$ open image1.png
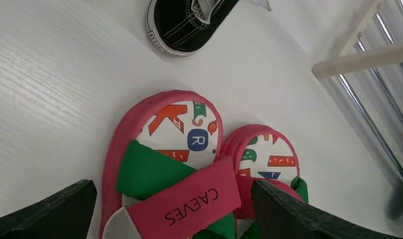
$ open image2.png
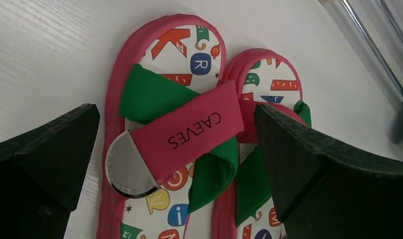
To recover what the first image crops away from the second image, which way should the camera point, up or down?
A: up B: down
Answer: B
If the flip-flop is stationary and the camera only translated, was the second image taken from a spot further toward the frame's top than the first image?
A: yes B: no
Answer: B
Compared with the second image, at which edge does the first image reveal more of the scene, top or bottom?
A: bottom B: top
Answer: B
